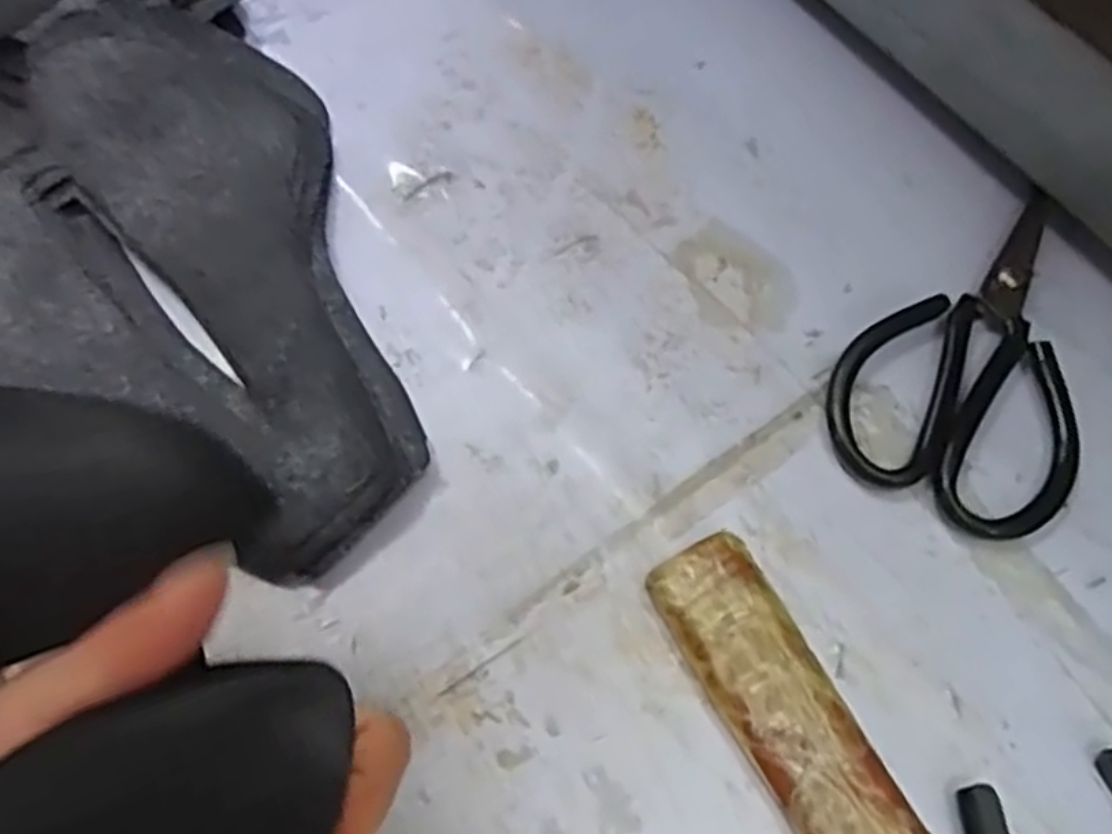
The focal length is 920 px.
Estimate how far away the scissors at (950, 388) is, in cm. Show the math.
Edges: (1027, 201), (1027, 537)
Real span across the line of sight ~ 14.4 cm
Apparent span = 537 - 201 = 336 px
Depth = focal length * real span / apparent span = 920 * 14.4 / 336 = 39.4 cm
